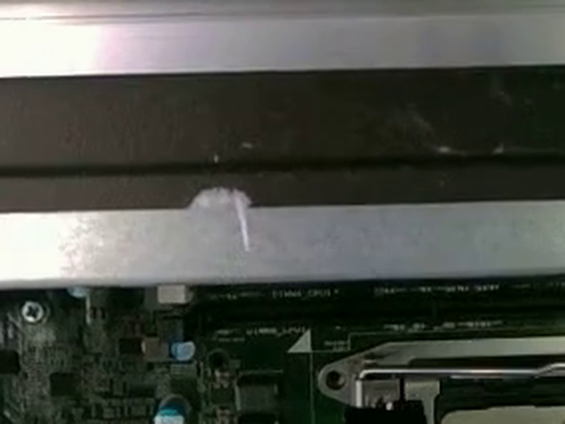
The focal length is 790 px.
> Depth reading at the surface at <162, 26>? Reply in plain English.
The surface at <162, 26> sits about 0.252 metres away.
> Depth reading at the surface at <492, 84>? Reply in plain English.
The surface at <492, 84> sits about 0.066 metres away.
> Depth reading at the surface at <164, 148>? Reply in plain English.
The surface at <164, 148> sits about 0.069 metres away.
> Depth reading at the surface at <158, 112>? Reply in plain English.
The surface at <158, 112> sits about 0.068 metres away.
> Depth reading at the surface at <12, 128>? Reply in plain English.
The surface at <12, 128> sits about 0.069 metres away.
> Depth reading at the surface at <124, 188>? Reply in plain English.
The surface at <124, 188> sits about 0.070 metres away.
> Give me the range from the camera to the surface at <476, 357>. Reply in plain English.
I'd estimate 0.219 metres.
